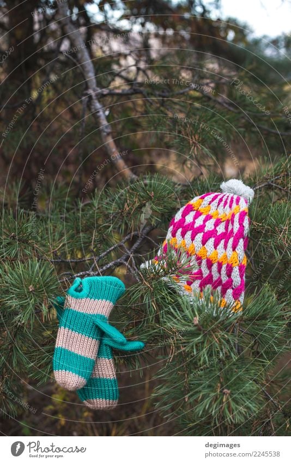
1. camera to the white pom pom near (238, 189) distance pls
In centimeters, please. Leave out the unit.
136.2
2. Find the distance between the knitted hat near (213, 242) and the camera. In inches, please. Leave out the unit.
50.5
